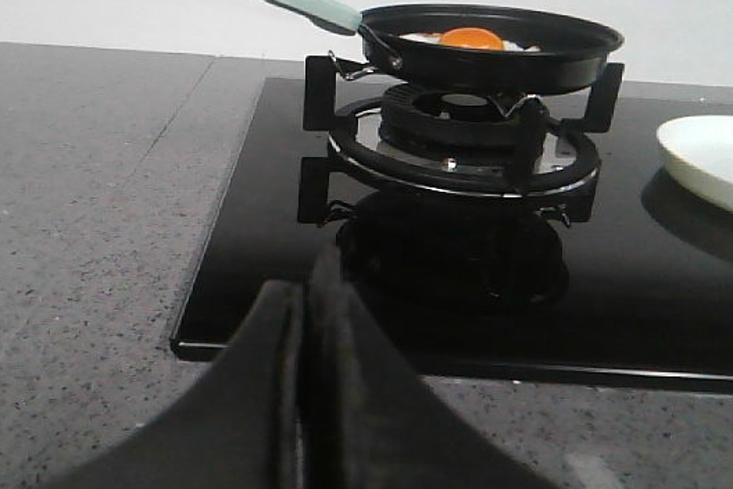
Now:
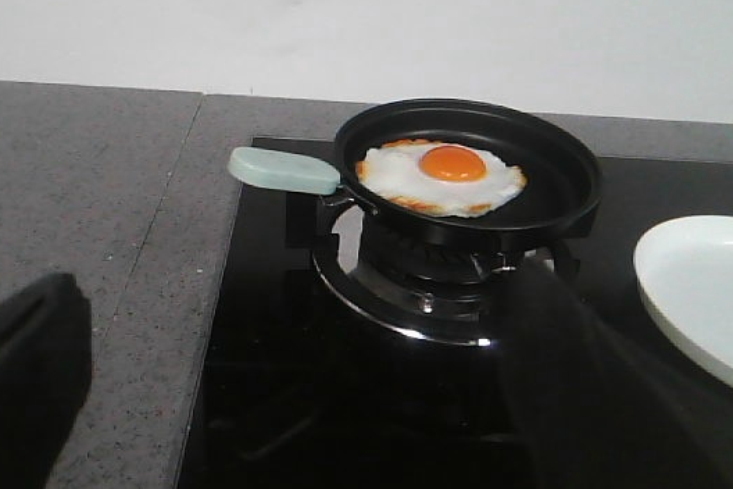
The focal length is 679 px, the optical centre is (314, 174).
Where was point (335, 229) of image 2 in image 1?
[352, 122]
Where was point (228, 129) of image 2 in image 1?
[240, 75]
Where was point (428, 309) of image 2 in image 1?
[452, 168]
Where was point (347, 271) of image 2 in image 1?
[368, 146]
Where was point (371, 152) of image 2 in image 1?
hidden
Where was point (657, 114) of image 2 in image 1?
[663, 78]
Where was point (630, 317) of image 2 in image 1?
[658, 189]
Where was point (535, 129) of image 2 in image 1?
[547, 24]
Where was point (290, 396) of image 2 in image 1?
[314, 224]
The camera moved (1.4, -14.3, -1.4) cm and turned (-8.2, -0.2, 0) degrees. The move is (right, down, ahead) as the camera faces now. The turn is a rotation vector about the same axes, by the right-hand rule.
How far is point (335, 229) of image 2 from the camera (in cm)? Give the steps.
Same point in image 1: (352, 122)
Lens distortion: small
With the camera's turn undone = (352, 122) rotated by (8.2, 0.2, 0) degrees = (355, 22)
Shift in y = 22 - 229 = -207 px
Pixels from centre = 22 - 174 = -152 px
Depth = (focal length · move down - pixels from centre · move ahead) / shift = (679 · (-14.3) - (-152) · (-1.4)) / (-207) = (-9709.7 - 212.8) / (-207) = -9922.5 / (-207) = 47.9 cm
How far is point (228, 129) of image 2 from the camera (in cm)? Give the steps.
Same point in image 1: (240, 75)
Lens distortion: small
With the camera's turn undone = (240, 75) rotated by (8.2, 0.2, 0) degrees = (240, -27)
Shift in y = -27 - 129 = -156 px
Pixels from centre = -27 - 174 = -201 px
Depth = (focal length · move down - pixels from centre · move ahead) / shift = (679 · (-14.3) - (-201) · (-1.4)) / (-156) = (-9709.7 - 281.4) / (-156) = -9991.1 / (-156) = 64.0 cm
